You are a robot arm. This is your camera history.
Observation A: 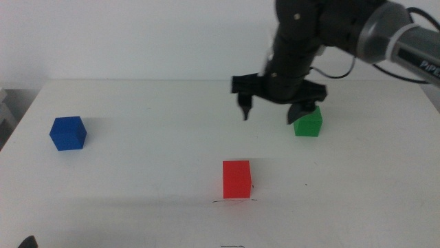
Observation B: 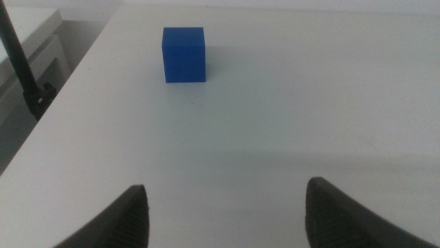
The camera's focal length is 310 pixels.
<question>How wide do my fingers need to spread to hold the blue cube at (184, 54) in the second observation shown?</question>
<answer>Close to 0.050 m.</answer>
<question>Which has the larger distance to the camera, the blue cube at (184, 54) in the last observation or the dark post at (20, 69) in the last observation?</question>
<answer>The dark post, by depth.</answer>
